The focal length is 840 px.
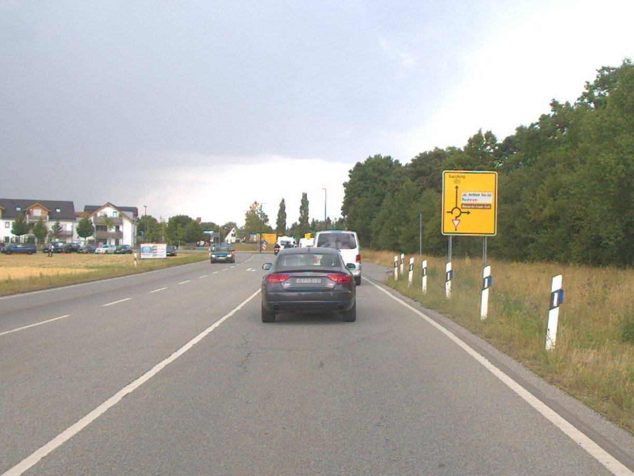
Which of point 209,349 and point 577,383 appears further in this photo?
point 209,349

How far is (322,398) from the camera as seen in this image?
27.2ft

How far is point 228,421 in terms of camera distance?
24.1 feet

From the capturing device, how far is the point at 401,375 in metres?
9.76

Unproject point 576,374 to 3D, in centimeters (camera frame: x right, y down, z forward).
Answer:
(292, 146, 932)

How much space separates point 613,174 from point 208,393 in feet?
91.7

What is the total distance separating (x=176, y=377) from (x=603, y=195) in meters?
27.8

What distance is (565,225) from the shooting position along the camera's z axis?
43.5 metres

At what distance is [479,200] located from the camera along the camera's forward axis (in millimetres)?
40134

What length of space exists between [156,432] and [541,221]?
4389 cm

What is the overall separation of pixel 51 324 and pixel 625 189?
89.1 feet

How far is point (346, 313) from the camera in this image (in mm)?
16184

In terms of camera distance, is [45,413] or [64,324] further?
[64,324]

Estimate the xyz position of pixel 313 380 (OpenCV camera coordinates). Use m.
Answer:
(-0.04, 1.50, 9.38)

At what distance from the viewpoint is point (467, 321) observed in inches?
619

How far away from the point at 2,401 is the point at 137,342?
4.93m

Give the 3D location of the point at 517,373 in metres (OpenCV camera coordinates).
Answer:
(2.36, 1.53, 9.83)

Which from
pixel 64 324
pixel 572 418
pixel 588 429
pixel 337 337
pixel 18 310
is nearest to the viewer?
pixel 588 429

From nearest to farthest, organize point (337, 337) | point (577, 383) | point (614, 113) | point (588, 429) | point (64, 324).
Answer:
point (588, 429), point (577, 383), point (337, 337), point (64, 324), point (614, 113)

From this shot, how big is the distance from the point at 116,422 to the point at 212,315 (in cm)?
1103

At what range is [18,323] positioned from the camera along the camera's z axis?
1699 cm

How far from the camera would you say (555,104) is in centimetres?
7658

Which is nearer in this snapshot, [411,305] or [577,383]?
[577,383]
